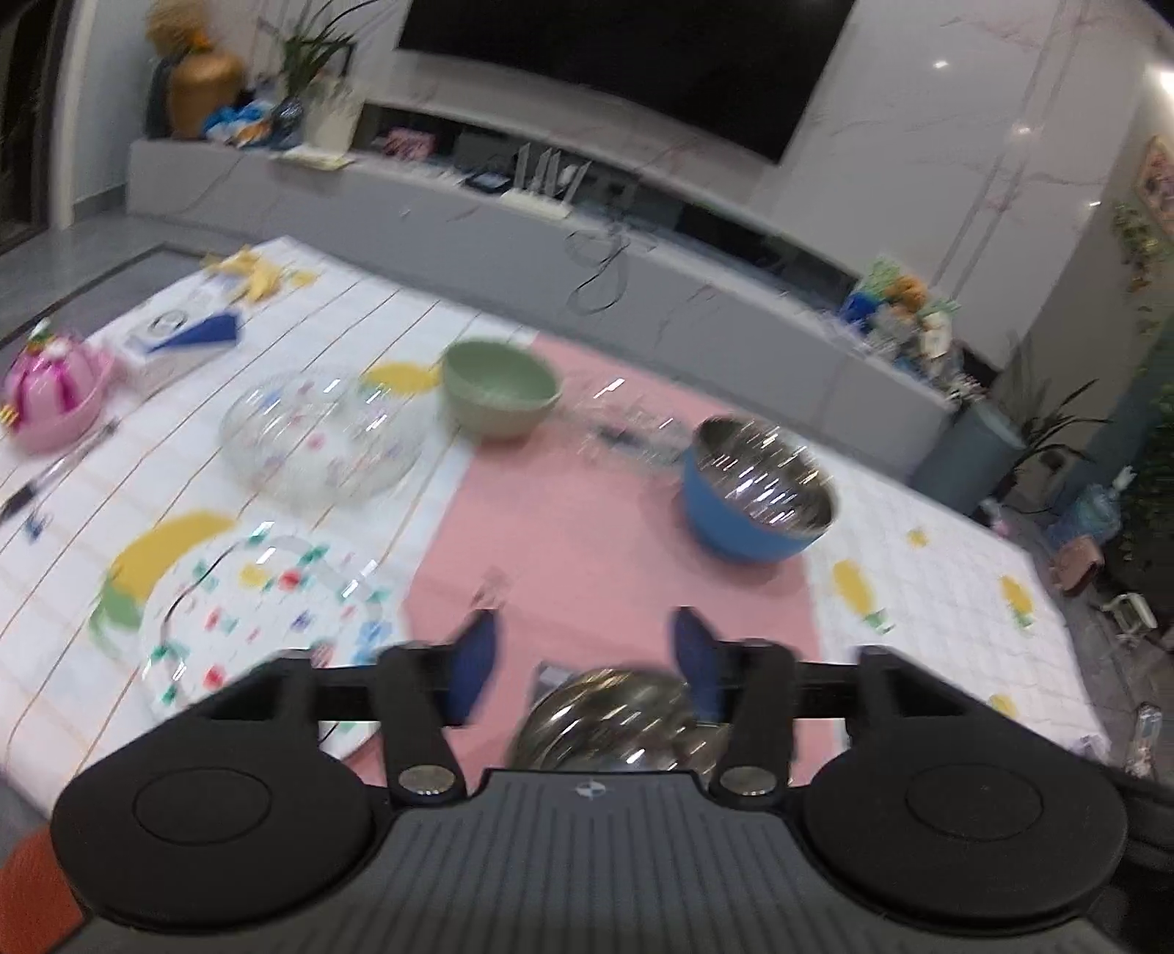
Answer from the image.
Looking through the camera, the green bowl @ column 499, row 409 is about 37.0 cm away.
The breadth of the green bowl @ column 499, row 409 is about 8.3 cm.
